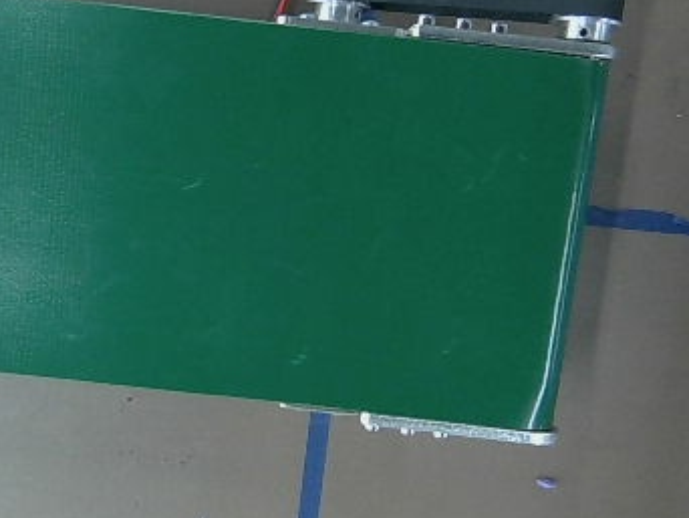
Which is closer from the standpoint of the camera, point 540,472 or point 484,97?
point 484,97

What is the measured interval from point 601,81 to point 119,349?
8.52 inches

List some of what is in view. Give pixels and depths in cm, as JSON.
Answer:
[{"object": "green conveyor belt", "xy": [83, 192], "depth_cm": 36.0}]

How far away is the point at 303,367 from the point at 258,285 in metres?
0.04

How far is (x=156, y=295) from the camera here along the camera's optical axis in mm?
368

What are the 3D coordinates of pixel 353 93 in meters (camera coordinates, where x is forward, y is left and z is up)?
(0.364, -0.003, 0.064)

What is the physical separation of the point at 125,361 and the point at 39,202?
2.85 inches

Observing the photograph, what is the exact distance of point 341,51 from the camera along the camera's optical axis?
1.184 feet

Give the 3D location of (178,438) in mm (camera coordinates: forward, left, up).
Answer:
(447, 81, -87)

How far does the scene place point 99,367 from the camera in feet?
1.21

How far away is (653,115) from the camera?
1.471 ft

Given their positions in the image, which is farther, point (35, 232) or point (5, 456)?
point (5, 456)

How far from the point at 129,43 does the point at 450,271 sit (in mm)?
154

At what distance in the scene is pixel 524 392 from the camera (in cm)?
38.6

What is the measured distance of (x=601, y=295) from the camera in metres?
0.46

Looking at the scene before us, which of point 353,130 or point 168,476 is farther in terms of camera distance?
point 168,476

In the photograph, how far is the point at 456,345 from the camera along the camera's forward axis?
0.38m

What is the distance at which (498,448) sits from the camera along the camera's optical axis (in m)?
0.46
